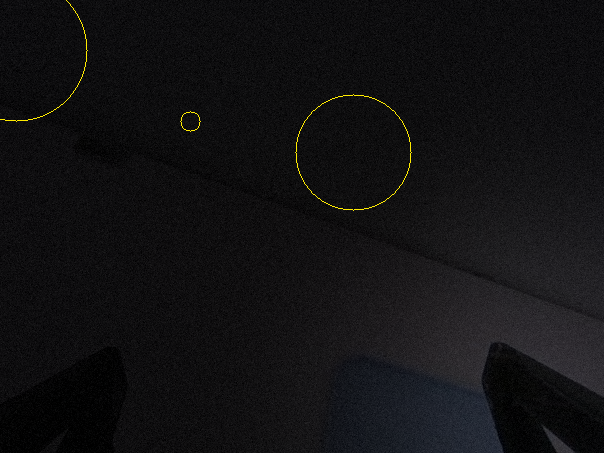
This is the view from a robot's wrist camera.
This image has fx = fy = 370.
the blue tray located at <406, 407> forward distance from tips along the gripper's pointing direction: 21.4 cm
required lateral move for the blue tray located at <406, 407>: right
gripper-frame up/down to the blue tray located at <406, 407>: down 28.5 cm
